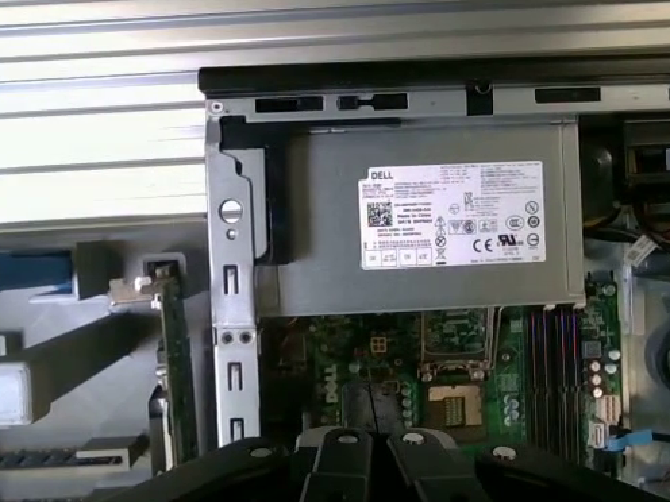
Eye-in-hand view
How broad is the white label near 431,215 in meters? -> 0.042
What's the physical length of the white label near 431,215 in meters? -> 0.077
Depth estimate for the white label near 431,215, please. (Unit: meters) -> 0.223
